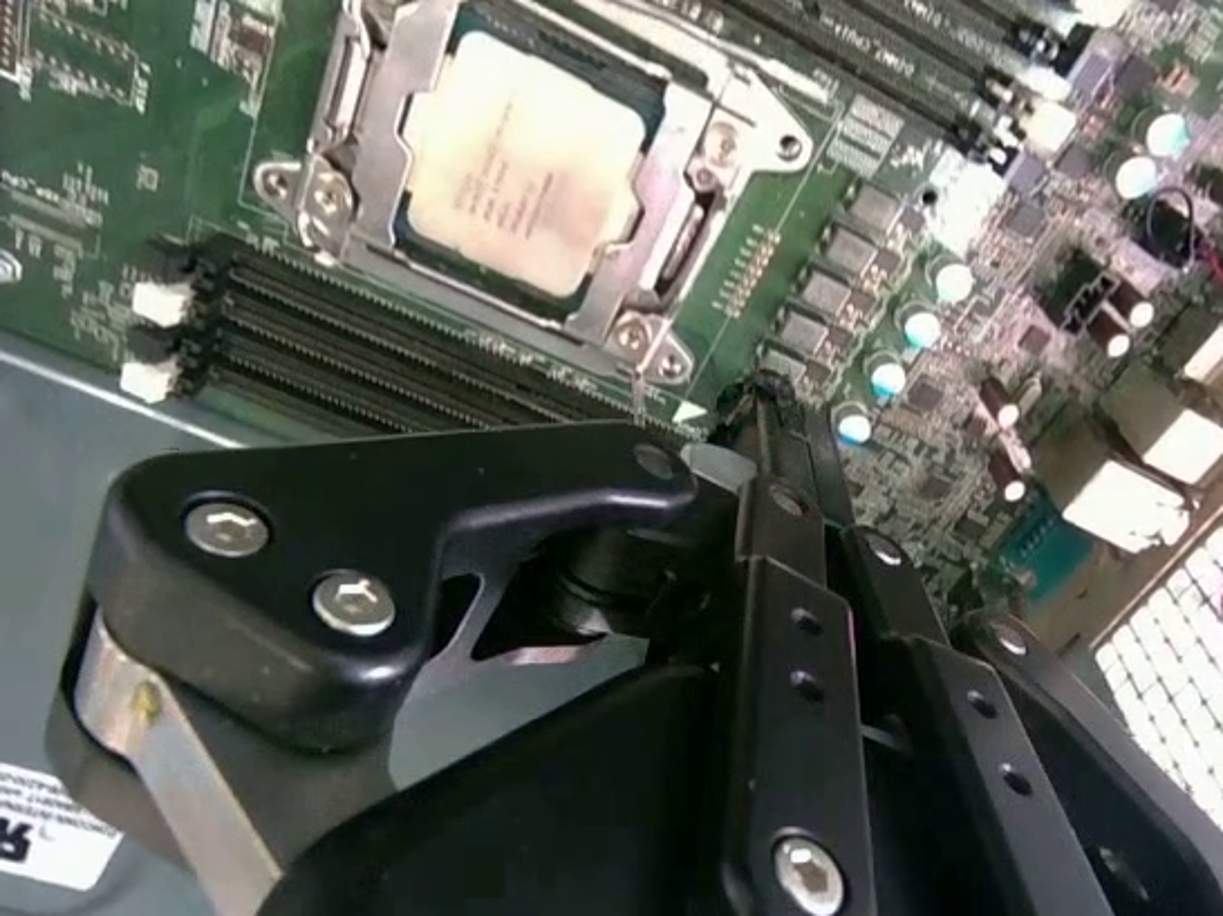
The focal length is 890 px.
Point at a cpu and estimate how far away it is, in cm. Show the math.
Location: (534, 157)
Edge pixels: (411, 112), (632, 223)
Apparent span = √((632 − 411)² + (223 − 112)²) = 247 px
Physical span ≈ 4.8 cm
Depth = focal length × physical span ÷ apparent span = 890 × 4.8 ÷ 247 = 17.3 cm
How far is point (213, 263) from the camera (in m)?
0.188
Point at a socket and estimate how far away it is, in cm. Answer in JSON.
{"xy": [673, 207], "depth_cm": 18.7}
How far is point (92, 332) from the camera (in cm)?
21.0
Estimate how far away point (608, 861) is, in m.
0.067
